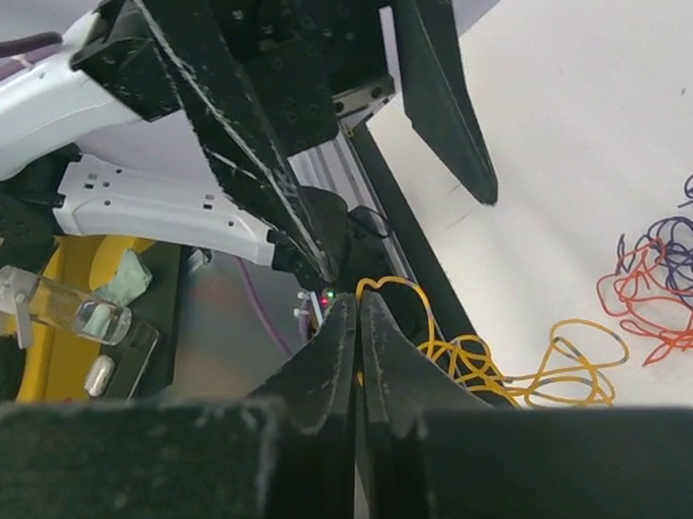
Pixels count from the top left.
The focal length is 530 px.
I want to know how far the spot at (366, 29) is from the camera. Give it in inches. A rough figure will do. Estimated at 9 in.
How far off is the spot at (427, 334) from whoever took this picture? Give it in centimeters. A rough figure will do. Around 53 cm.
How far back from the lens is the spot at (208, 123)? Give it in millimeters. 206 mm, roughly.
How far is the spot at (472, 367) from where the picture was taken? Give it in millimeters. Close to 471 mm.
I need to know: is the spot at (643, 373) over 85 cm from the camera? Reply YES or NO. NO
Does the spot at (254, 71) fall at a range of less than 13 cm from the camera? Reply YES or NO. NO
